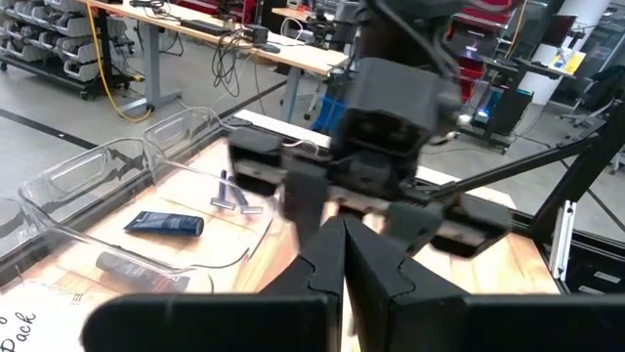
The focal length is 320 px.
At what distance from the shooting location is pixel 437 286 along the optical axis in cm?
6.2

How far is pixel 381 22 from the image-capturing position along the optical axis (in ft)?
0.640

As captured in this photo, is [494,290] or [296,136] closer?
[494,290]

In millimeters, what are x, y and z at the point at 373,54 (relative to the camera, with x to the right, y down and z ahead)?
(39, -82, 208)

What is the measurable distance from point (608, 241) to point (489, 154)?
314.0cm

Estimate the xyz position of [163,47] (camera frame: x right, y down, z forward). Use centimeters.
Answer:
(-181.7, -157.5, 376.4)

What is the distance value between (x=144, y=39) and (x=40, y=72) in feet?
2.800

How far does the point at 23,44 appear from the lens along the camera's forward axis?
8.075 ft

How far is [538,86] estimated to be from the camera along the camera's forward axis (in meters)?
3.895

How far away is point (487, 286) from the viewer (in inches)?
20.02

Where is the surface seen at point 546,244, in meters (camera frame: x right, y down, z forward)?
(0.477, 0.136, 0.645)

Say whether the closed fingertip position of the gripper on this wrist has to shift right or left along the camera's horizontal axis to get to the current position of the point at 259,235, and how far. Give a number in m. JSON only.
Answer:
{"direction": "left", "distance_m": 0.097}

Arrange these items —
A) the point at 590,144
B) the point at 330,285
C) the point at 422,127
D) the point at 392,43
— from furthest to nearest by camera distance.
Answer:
the point at 590,144
the point at 392,43
the point at 422,127
the point at 330,285

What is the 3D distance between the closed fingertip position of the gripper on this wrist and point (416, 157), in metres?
0.103

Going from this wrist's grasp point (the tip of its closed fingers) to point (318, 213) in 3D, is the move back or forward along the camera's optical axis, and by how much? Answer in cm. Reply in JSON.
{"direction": "forward", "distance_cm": 8.0}

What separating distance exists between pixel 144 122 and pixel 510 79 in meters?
3.695

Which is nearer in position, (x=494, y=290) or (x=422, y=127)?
(x=422, y=127)

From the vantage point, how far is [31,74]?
104.94 inches

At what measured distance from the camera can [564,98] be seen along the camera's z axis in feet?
15.433

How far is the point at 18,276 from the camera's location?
352 mm

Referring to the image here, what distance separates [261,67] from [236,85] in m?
0.656

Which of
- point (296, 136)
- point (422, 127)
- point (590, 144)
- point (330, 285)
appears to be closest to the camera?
point (330, 285)

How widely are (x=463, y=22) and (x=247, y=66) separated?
8.609ft

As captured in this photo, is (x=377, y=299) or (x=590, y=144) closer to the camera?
(x=377, y=299)

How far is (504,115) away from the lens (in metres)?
3.537

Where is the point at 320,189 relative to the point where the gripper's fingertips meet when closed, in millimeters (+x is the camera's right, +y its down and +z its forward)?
(-7, -13, 78)

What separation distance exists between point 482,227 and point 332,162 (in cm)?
10.0
